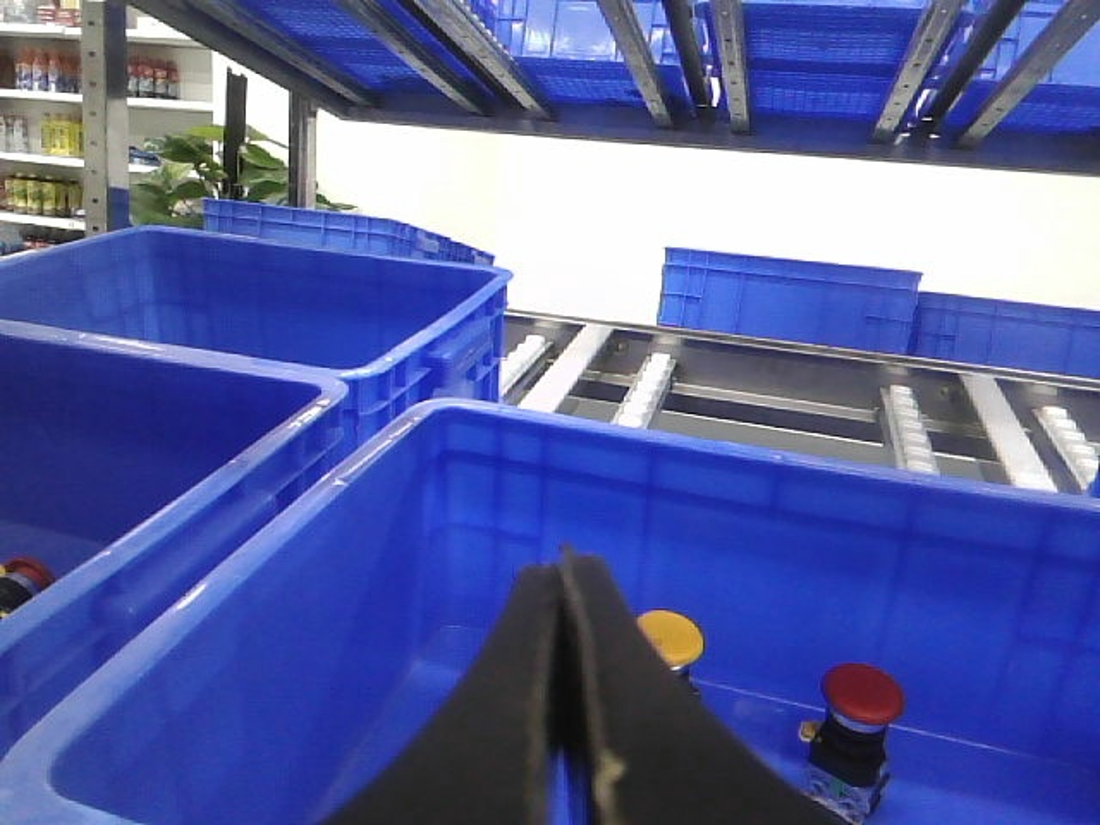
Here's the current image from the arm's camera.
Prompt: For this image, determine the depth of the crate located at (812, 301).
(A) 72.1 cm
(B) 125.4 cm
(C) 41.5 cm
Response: B

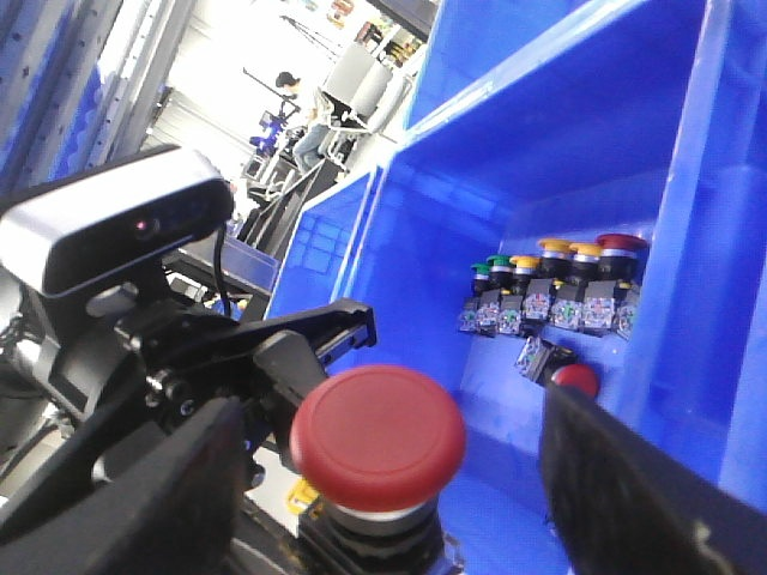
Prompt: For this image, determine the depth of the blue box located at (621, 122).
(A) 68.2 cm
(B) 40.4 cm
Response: B

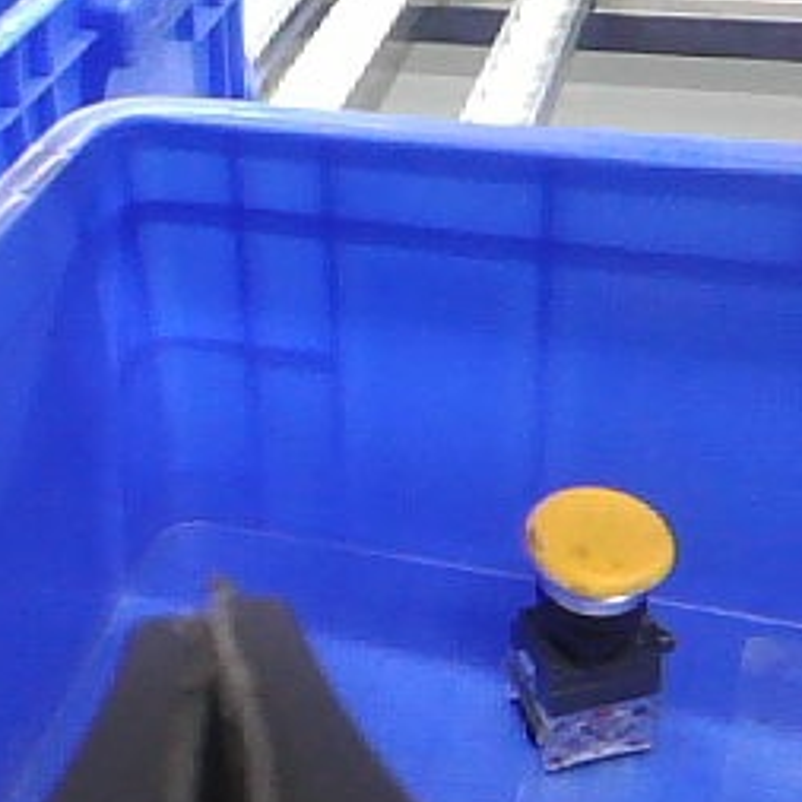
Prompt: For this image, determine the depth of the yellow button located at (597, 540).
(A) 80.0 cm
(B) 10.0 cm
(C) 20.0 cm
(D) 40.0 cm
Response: D

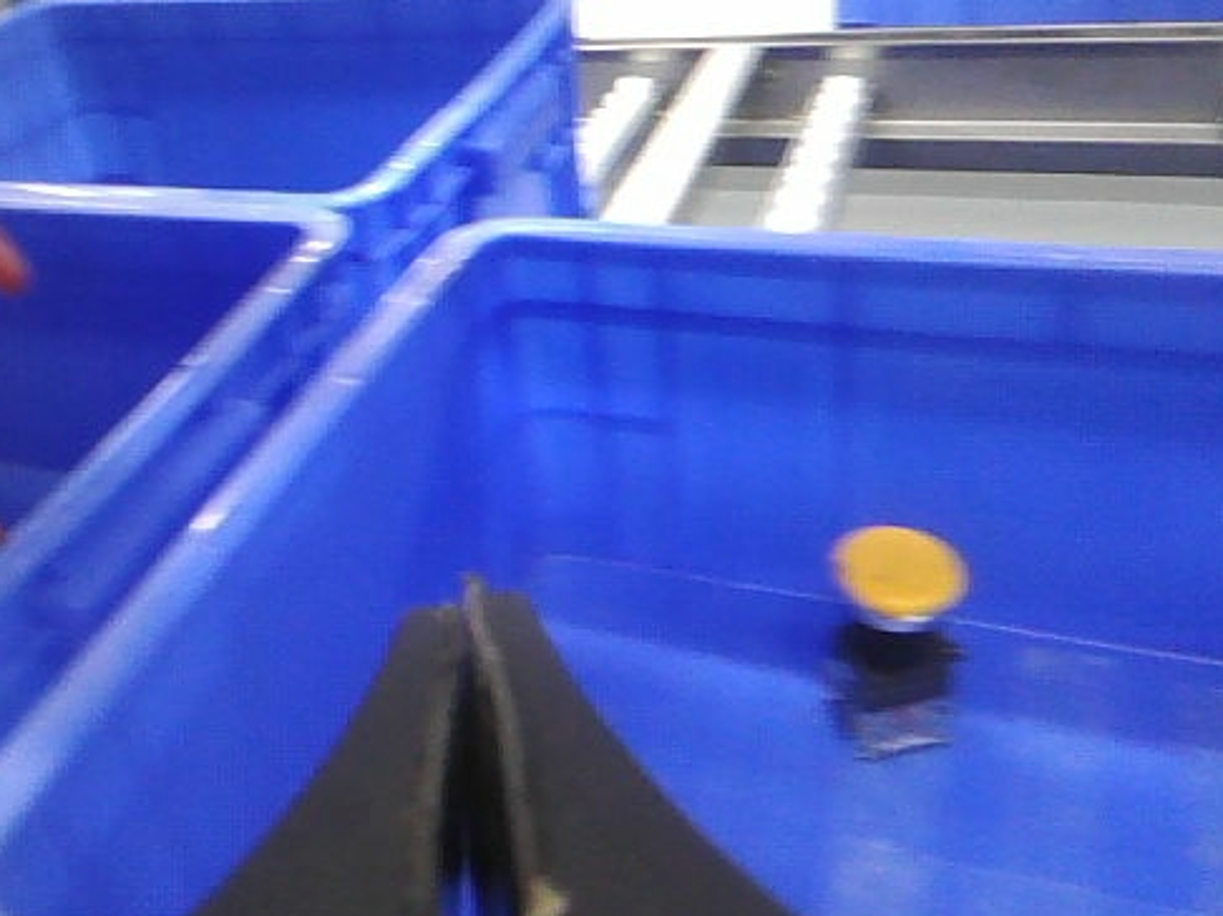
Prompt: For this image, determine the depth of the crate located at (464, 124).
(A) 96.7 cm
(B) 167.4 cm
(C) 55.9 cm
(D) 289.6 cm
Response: C

